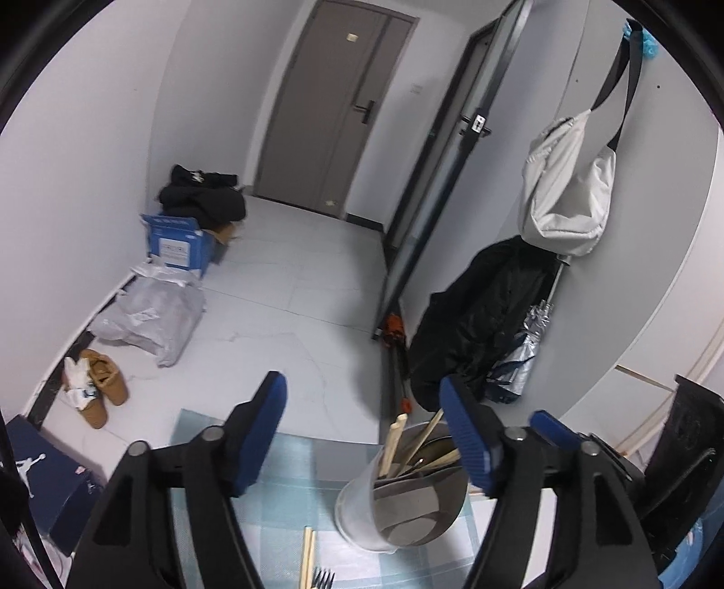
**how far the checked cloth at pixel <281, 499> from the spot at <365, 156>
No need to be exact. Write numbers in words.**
Two hundred thirty-seven centimetres

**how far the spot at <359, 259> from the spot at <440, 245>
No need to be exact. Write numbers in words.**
Eighty-four centimetres

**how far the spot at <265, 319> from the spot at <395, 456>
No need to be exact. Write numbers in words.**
One hundred centimetres

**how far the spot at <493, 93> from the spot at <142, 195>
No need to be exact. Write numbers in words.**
One hundred thirty-five centimetres

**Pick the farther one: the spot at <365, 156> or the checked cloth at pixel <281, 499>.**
The spot at <365, 156>

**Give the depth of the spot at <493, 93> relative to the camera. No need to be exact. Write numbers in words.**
Sixty-two centimetres

